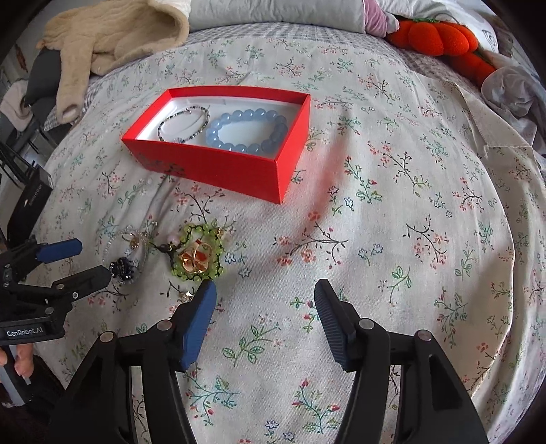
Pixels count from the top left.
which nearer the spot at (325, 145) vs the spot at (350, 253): the spot at (350, 253)
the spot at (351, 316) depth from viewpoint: 8 cm
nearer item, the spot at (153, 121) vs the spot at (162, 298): the spot at (162, 298)
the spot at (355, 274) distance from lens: 15 cm
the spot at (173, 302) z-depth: 15 cm
